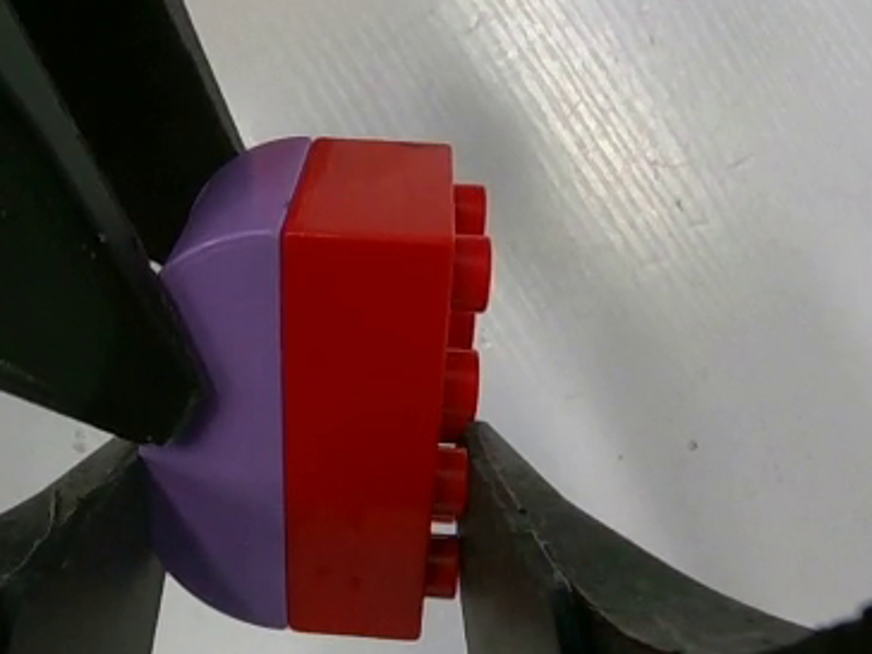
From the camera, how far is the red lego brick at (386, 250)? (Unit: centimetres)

10.2

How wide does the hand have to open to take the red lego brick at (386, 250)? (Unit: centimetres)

2.4

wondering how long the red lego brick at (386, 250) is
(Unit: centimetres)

6.7

